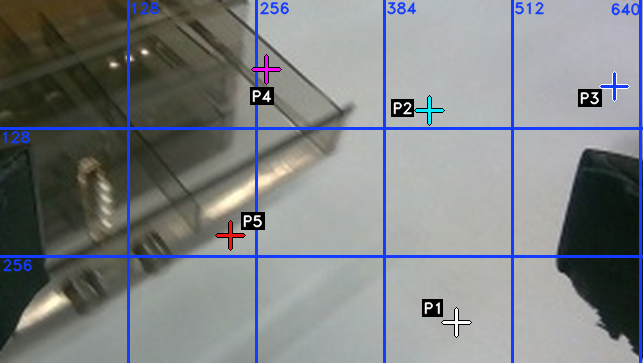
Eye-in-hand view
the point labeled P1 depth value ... 0.283 metres
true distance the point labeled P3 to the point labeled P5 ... 0.343 metres
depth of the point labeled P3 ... 0.450 metres
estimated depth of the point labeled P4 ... 0.244 metres
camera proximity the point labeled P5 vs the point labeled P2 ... the point labeled P5
